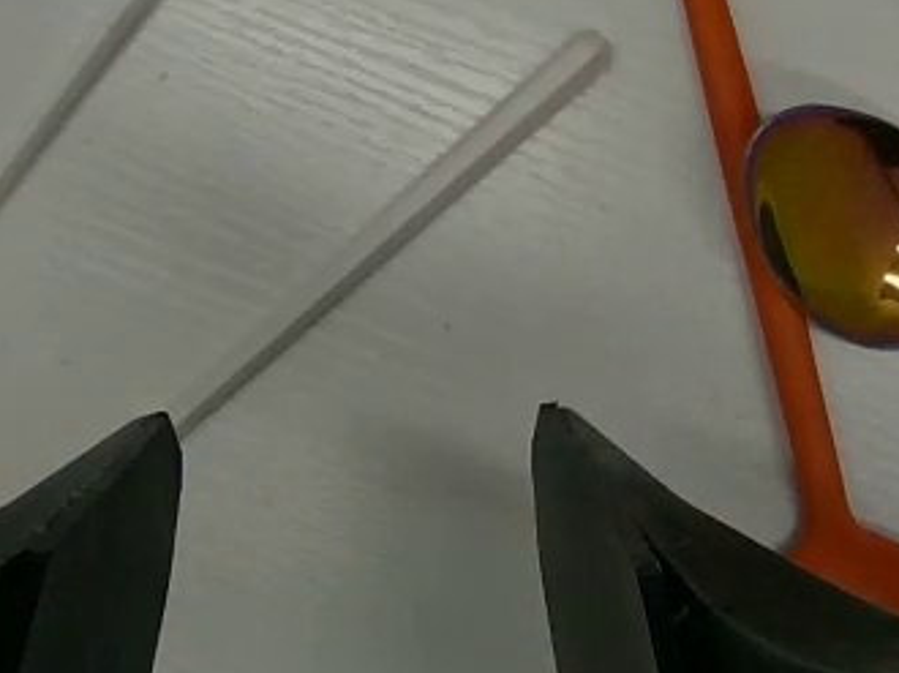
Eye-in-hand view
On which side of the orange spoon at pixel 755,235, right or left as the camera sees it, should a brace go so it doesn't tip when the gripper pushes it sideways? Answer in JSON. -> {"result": "right"}
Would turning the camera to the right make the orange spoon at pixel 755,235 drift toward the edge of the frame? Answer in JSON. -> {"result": "no"}
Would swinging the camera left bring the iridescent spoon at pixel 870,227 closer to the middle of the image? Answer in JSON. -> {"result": "no"}
